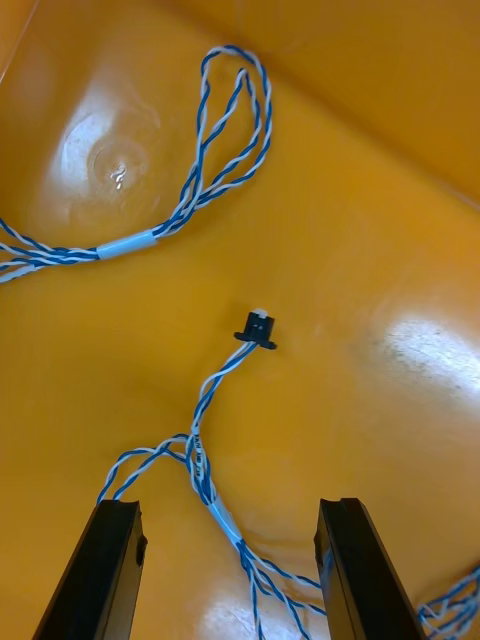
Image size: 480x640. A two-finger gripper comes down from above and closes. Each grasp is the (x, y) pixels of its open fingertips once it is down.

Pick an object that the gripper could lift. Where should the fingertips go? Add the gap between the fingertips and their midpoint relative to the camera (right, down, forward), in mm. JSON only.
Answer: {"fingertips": [[242, 370], [278, 286]], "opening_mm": 33, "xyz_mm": [10, 3, 141]}

